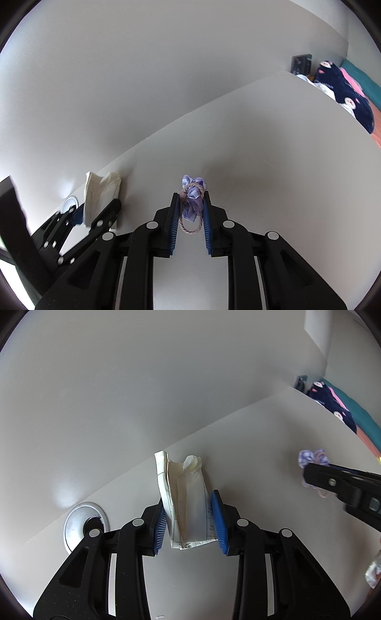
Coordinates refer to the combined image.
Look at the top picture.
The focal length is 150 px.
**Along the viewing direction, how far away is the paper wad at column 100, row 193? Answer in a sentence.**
The camera sees the paper wad at column 100, row 193 at a depth of 0.161 metres.

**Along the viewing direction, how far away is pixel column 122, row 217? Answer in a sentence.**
The camera sees pixel column 122, row 217 at a depth of 0.158 metres.

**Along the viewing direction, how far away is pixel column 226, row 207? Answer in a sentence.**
The camera sees pixel column 226, row 207 at a depth of 0.143 metres.

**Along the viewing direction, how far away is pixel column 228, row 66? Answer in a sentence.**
The camera sees pixel column 228, row 66 at a depth of 0.204 metres.

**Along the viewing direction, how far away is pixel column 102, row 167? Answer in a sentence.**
The camera sees pixel column 102, row 167 at a depth of 0.211 metres.

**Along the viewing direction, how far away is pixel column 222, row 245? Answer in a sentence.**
The camera sees pixel column 222, row 245 at a depth of 0.066 metres.

